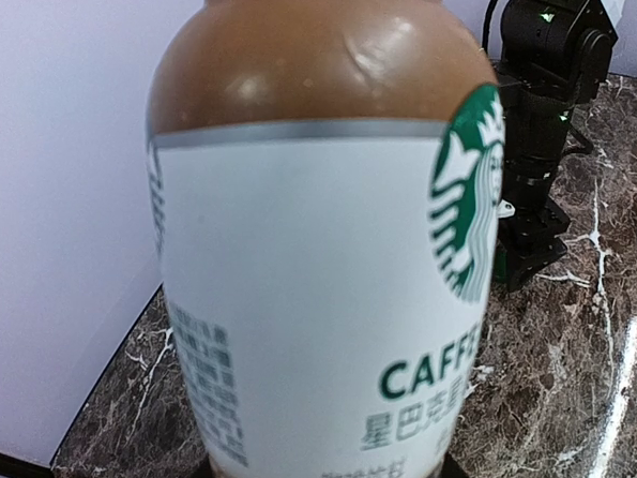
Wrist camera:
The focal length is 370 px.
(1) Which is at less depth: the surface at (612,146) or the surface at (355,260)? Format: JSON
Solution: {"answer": "surface at (355,260)"}
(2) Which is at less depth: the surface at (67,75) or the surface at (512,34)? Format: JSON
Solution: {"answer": "surface at (512,34)"}
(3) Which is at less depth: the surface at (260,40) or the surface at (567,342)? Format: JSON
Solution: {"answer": "surface at (260,40)"}
